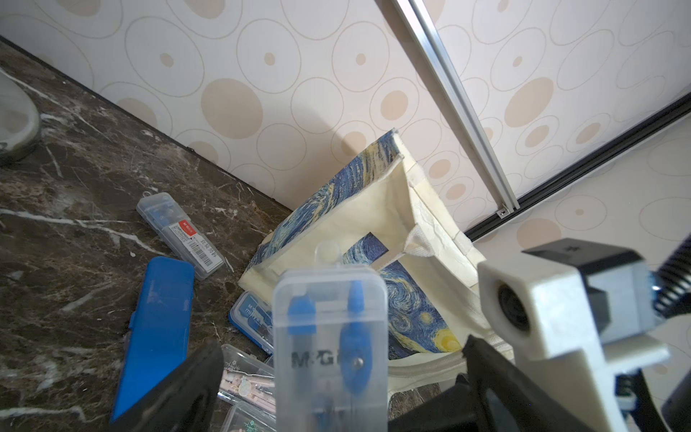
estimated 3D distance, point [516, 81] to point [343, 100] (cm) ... 36.8
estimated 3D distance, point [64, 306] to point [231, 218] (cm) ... 22.9
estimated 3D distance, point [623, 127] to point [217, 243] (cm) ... 102.3
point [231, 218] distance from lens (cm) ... 42.9
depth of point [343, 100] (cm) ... 47.5
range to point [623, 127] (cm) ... 64.8
